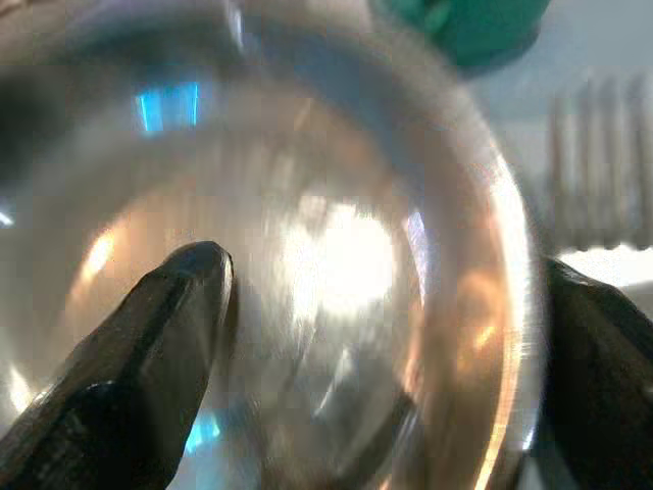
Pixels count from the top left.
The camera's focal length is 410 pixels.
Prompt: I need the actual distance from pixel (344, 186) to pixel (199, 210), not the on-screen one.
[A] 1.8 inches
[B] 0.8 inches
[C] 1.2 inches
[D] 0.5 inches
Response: [A]

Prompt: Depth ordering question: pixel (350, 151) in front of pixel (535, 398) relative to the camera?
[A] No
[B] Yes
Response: [A]

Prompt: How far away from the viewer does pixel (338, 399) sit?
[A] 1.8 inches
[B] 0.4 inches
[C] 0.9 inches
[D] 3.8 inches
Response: [D]

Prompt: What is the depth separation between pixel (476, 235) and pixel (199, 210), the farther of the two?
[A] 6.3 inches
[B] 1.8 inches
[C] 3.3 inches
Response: [B]

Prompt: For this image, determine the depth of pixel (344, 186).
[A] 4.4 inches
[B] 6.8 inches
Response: [A]

